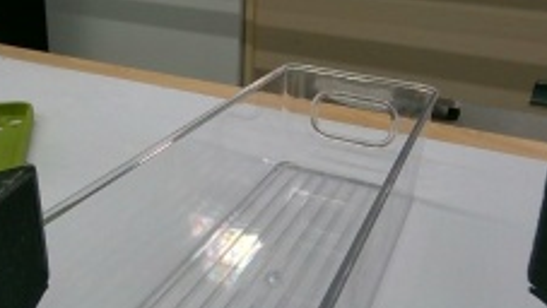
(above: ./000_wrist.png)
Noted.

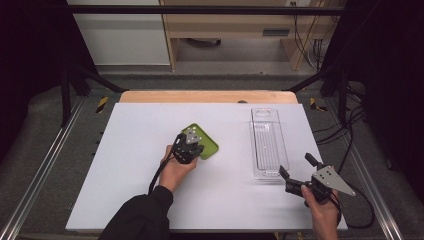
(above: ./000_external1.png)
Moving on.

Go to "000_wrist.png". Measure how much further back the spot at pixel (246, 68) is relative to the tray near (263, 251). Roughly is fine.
137cm.
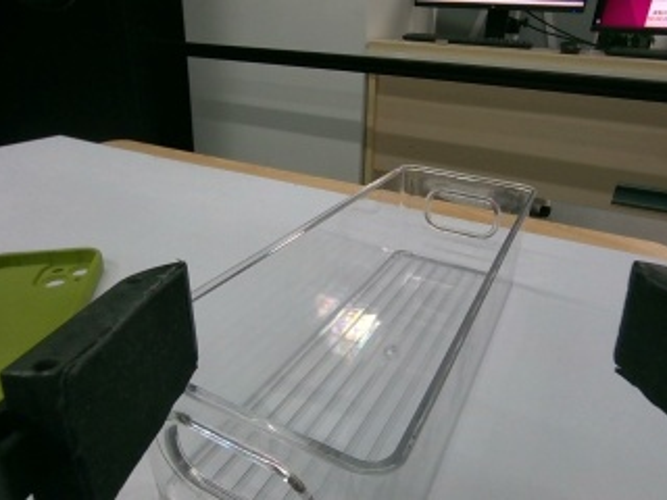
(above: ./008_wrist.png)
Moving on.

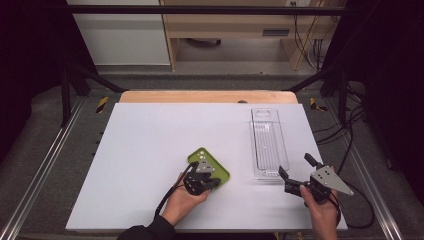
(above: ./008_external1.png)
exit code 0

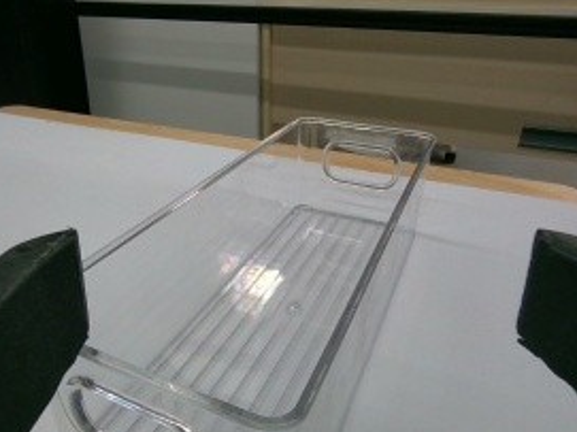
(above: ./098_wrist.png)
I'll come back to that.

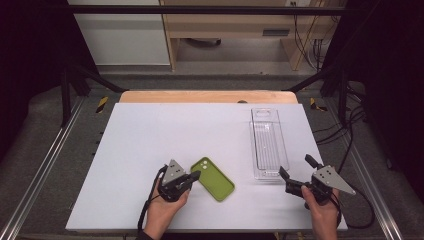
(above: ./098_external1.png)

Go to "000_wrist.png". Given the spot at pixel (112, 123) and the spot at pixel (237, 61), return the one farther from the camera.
The spot at pixel (237, 61).
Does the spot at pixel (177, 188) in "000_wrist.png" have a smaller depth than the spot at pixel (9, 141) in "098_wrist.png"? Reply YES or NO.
YES.
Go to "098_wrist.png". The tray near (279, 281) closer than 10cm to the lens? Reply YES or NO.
NO.
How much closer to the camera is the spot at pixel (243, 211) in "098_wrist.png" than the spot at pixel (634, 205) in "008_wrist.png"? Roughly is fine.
98cm.
